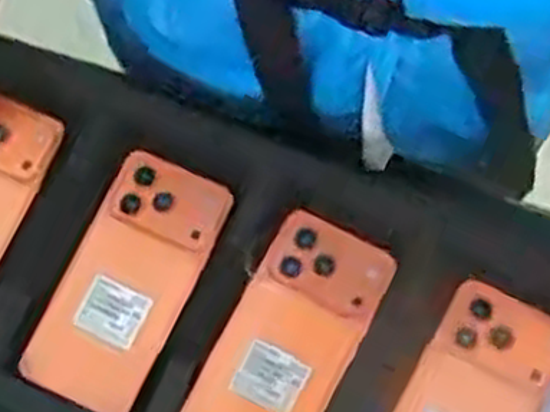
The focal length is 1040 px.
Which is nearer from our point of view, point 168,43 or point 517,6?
point 517,6

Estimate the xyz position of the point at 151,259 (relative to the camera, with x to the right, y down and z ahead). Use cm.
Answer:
(-7.9, 3.4, 65.4)

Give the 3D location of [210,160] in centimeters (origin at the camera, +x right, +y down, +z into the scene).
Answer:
(-4.2, -3.0, 67.2)

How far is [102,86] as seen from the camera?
686 mm

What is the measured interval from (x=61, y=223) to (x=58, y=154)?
47mm

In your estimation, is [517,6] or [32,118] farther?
[32,118]

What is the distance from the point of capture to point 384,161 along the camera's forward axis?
2.265ft

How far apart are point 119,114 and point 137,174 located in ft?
0.149

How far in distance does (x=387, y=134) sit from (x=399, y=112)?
0.096 ft

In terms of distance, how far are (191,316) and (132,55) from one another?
18.4 cm

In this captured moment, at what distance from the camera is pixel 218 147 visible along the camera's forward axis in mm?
674

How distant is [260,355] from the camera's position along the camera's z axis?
63.5 cm

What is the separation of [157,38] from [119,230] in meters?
0.125

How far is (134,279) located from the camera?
2.137ft

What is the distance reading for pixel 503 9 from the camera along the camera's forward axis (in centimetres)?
53.7

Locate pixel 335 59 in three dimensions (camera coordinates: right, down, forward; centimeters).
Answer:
(3.5, -8.5, 60.5)

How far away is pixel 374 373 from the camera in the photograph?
2.077ft

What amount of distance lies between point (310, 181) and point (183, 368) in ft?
0.473

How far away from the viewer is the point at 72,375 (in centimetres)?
63.4

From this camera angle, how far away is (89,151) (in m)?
0.676
